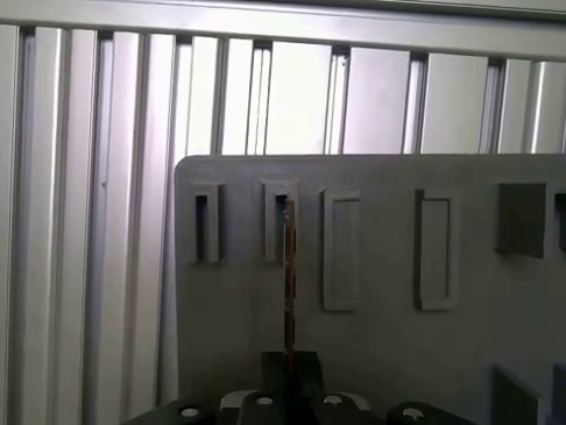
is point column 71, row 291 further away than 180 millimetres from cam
yes
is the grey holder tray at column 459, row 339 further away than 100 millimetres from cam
yes
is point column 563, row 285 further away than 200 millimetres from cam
yes
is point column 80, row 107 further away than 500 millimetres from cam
no
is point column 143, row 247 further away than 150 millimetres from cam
yes
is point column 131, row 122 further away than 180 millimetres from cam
yes
